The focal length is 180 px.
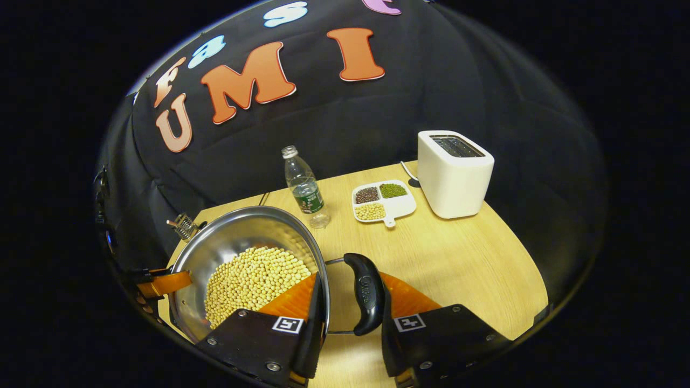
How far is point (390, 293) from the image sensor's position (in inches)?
3.77

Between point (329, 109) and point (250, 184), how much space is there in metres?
0.47

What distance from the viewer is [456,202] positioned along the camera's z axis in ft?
0.94

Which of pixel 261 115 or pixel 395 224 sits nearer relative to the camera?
pixel 395 224

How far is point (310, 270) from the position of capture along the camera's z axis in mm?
179

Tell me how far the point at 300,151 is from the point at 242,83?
15.50 inches

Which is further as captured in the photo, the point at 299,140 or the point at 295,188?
the point at 299,140

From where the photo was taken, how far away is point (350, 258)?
5.48 inches

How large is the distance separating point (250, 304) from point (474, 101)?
3.131 feet

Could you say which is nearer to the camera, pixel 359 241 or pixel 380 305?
pixel 380 305

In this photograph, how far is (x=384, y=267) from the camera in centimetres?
27.8

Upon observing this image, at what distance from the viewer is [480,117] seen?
506mm

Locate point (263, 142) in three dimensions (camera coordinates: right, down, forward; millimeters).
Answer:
(-304, -233, 558)

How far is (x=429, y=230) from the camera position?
0.32m

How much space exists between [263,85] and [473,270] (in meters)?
0.79

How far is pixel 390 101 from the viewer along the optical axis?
51.1cm

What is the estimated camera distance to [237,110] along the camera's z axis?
45.9cm

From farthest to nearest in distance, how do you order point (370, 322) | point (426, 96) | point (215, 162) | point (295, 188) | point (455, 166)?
point (215, 162) > point (426, 96) > point (295, 188) > point (455, 166) > point (370, 322)

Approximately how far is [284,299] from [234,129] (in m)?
0.67

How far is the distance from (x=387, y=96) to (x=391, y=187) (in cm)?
37.6

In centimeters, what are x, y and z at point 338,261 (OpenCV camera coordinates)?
(-1.5, 13.3, 30.1)

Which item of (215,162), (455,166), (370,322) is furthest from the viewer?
(215,162)

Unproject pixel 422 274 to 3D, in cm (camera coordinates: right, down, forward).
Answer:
(12.8, 14.5, 24.4)
